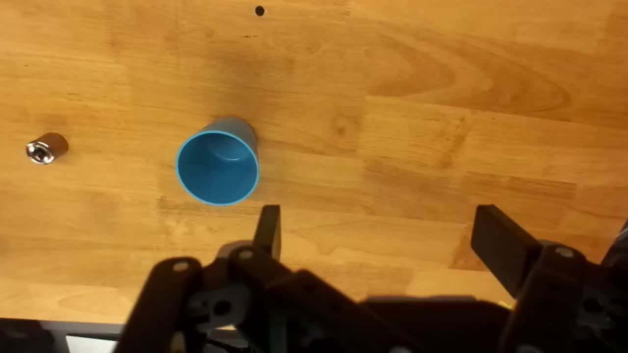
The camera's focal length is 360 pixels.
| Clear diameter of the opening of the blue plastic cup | 2.8 inches |
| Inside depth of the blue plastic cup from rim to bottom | 3.1 inches |
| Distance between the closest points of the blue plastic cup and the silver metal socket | 5.7 inches |
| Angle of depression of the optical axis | 64° |
